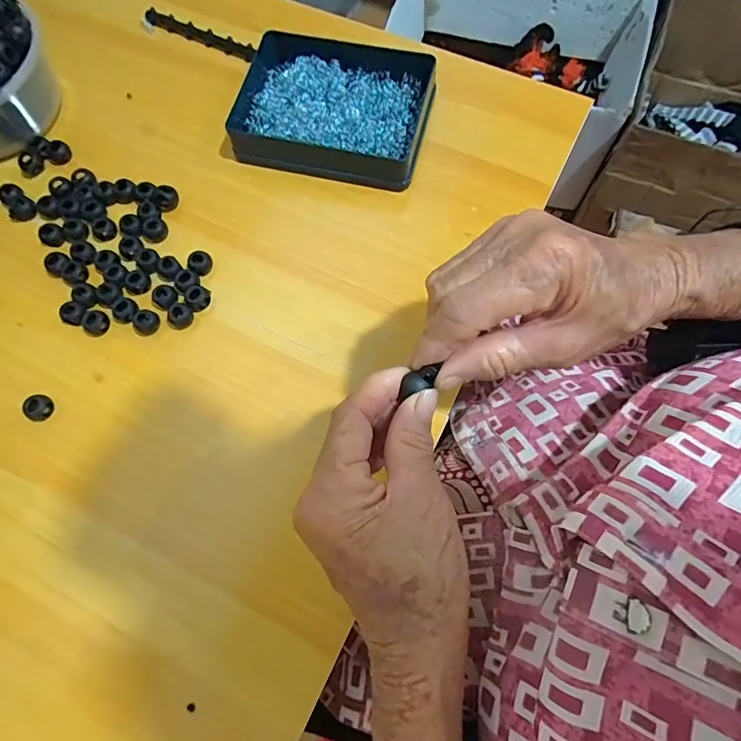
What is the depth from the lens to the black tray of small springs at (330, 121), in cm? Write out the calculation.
Opposite edges: (238, 93), (425, 129)
Physical span across the line of sight ≈ 15.5 cm
Span in pixels = √((425 - 238)² + (129 - 93)²) = 190 px
Focal length ≈ 480 px
Depth = focal length × physical span / span in pixels = 480 × 15.5 / 190 = 39.2 cm
